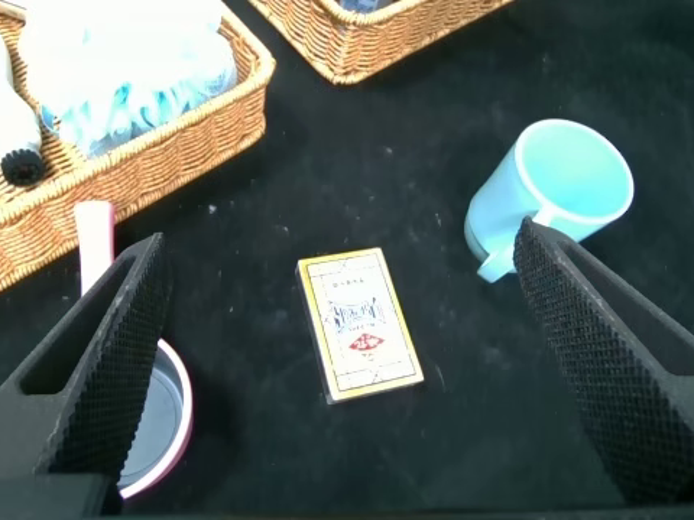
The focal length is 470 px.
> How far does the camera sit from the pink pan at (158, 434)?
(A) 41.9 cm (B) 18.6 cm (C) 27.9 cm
(C)
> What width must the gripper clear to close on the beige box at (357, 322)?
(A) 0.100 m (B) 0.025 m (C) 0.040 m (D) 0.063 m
(D)
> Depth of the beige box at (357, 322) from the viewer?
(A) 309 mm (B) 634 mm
(A)
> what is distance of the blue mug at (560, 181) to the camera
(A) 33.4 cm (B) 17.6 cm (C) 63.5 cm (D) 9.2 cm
(A)
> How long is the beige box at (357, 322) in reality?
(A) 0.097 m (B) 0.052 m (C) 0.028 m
(A)
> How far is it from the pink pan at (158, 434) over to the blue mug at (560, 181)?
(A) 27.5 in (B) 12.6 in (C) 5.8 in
(B)
